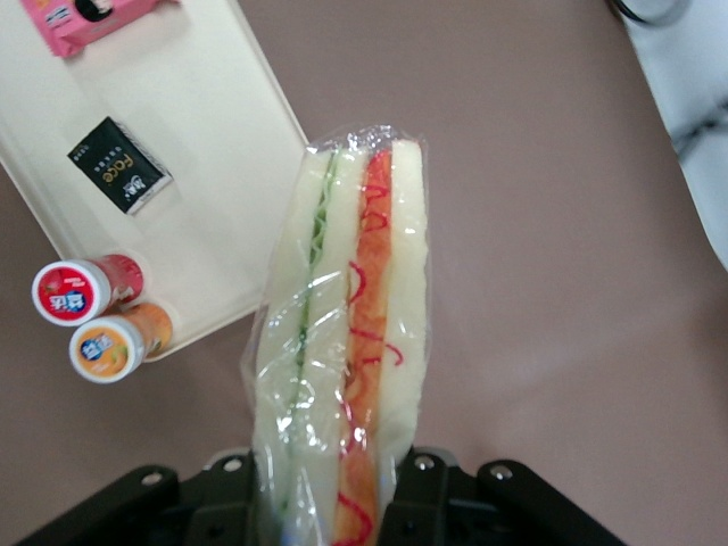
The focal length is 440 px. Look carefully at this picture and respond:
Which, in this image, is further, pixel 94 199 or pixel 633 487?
pixel 633 487

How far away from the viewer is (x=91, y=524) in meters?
0.09

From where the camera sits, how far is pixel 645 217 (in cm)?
45.2

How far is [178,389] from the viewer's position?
45.3cm

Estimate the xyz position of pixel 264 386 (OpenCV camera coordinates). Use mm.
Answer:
(-28, 30, 116)

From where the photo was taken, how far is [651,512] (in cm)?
49.7

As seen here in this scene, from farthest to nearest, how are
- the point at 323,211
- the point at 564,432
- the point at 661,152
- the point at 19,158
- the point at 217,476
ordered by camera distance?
the point at 564,432
the point at 661,152
the point at 19,158
the point at 323,211
the point at 217,476

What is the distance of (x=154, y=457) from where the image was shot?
1.515 feet

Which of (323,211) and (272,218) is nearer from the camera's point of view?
(323,211)

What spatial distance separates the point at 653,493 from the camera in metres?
0.49

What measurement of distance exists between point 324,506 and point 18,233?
47.3 cm

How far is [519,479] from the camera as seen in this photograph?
0.10 meters

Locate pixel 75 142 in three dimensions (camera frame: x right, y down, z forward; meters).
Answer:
(-0.282, -0.126, 0.417)

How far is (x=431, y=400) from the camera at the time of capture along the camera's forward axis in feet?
1.53

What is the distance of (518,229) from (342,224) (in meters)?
0.35

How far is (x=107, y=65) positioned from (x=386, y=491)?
0.47 meters

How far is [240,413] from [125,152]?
0.912ft
